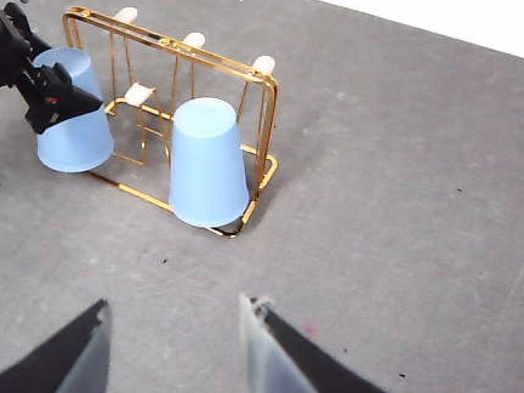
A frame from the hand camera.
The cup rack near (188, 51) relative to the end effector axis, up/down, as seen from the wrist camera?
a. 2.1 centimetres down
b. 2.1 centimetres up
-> b
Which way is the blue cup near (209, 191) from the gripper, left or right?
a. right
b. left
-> a
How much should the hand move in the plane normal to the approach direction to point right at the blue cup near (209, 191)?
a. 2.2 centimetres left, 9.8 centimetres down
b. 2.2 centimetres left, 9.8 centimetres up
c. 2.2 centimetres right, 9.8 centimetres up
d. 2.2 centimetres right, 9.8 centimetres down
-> d
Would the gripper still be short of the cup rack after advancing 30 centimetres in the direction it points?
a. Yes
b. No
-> a
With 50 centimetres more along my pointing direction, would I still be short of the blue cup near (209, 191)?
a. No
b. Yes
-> a
